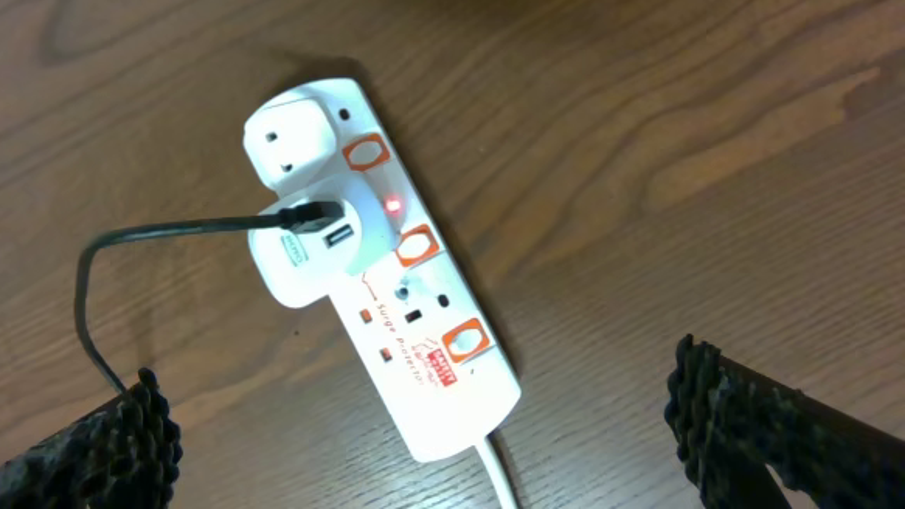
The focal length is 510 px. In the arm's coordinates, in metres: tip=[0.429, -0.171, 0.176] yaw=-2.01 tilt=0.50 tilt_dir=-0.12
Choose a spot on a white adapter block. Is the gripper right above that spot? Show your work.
White adapter block: at (317, 141)
Spot straight below the gripper: (459, 311)
Error right in the picture ≈ -0.071 m
Error up in the picture ≈ 0.086 m
Picture right, in the arm's axes = (cos(yaw), sin(yaw)) = (cos(-2.01), sin(-2.01)) = (-0.425, -0.905)
Picture up, in the arm's axes = (-sin(yaw), cos(yaw)) = (0.905, -0.425)
Move = error right * picture right + error up * picture up = -0.071 * (-0.425, -0.905) + 0.086 * (0.905, -0.425) = (0.108, 0.028) m
New position = tip + move = (0.429, -0.171) + (0.108, 0.028) = (0.537, -0.143) m
Length of the move = sqrt(0.108^2 + 0.028^2) = 0.112 m
Lined up (within 0.02 m)? 0.112 >= 0.02, so no
